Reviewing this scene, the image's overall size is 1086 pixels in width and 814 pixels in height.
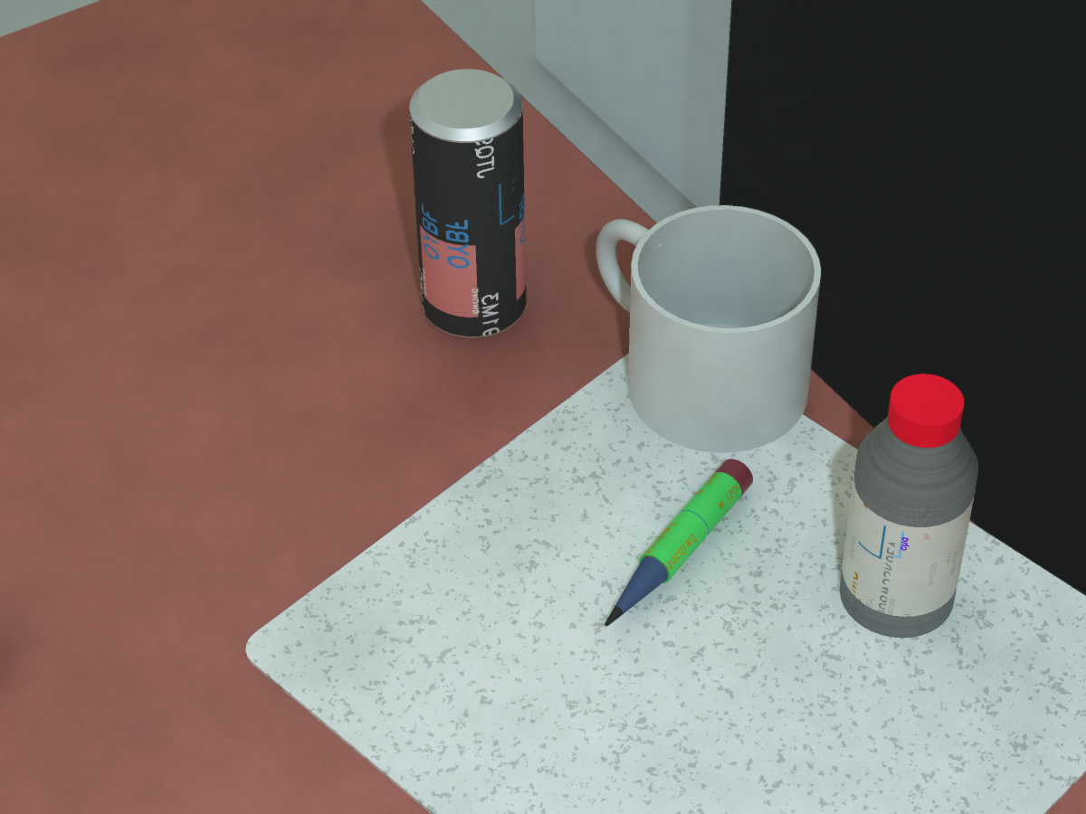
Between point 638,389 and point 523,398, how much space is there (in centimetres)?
6.0

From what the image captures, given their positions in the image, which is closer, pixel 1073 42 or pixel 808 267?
pixel 808 267

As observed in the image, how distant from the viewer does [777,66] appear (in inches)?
66.36

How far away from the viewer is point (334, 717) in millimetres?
997

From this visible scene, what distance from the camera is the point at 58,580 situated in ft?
3.46

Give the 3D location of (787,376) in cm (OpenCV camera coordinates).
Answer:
(11.4, -1.4, 108.3)

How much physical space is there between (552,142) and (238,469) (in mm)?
286

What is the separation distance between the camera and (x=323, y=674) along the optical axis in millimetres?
1014

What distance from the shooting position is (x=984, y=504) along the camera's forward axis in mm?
1689

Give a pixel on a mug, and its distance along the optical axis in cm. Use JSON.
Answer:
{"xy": [723, 289], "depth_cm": 114.4}

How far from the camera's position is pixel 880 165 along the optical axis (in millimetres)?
1624

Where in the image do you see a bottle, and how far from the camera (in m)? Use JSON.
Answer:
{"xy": [909, 512], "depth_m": 0.966}

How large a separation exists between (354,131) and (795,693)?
44.4 centimetres

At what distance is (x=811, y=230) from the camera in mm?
1739

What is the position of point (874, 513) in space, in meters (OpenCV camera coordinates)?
(0.140, 0.045, 0.978)

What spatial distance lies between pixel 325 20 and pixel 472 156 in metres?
0.31

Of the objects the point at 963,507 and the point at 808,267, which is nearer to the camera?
the point at 963,507

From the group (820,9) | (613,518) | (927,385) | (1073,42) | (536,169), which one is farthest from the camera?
(820,9)

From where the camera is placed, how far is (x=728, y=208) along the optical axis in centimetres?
110.7
